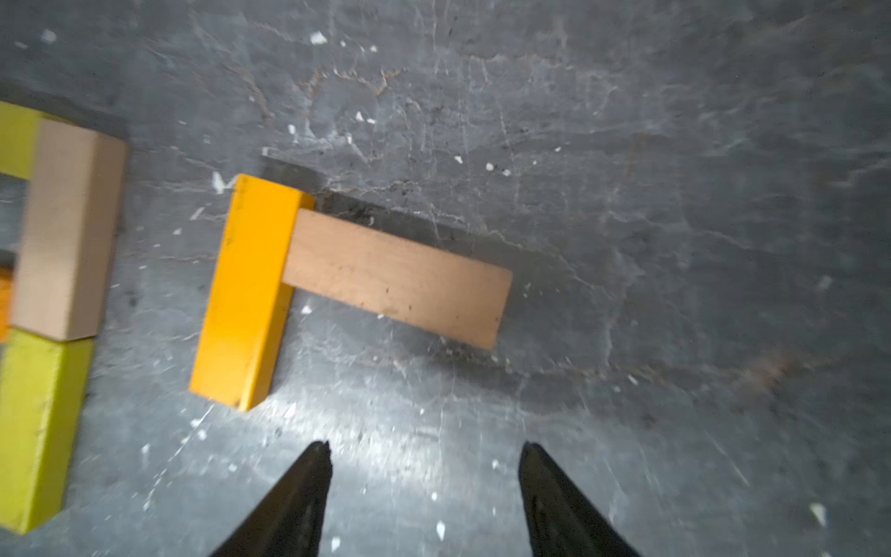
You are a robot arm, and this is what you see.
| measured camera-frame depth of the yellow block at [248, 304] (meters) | 0.132 |
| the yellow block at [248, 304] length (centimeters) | 9.0 |
